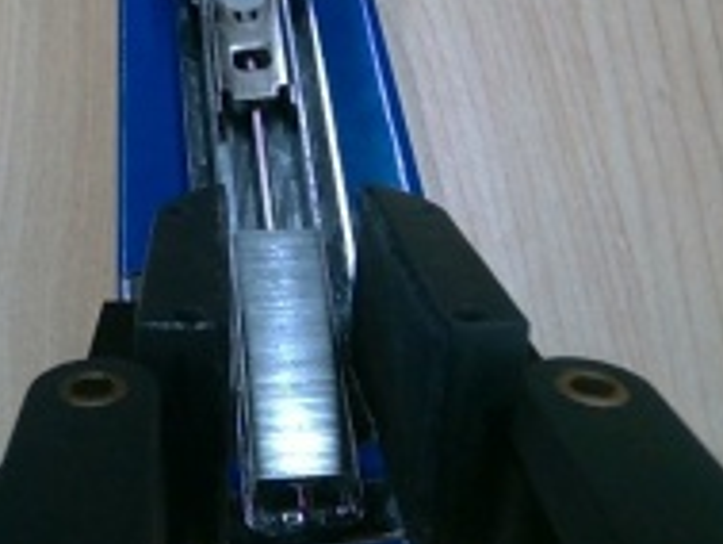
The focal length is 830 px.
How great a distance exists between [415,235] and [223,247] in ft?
0.067

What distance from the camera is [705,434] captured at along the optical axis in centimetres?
15.5

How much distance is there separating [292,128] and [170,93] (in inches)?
1.19

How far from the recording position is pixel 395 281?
0.085 meters

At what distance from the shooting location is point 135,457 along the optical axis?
0.200 feet

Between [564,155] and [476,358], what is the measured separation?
0.331ft

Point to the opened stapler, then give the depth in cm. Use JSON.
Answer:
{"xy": [254, 67], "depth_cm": 13.6}

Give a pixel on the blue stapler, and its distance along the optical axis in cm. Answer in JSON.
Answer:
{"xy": [254, 128], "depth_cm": 13.5}

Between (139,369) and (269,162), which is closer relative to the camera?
(139,369)

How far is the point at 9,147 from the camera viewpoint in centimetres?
16.0

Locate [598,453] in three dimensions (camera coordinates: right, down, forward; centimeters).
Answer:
(1.7, 1.3, 6.6)

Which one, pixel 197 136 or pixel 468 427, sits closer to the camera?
pixel 468 427

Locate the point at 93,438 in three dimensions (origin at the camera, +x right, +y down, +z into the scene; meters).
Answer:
(-0.020, 0.013, 0.062)

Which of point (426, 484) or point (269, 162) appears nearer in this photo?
point (426, 484)

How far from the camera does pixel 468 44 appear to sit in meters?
0.171

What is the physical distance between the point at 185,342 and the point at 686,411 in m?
0.110

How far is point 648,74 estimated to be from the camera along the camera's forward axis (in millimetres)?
172

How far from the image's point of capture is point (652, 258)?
0.533 feet

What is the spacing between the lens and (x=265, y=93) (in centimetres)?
13.4
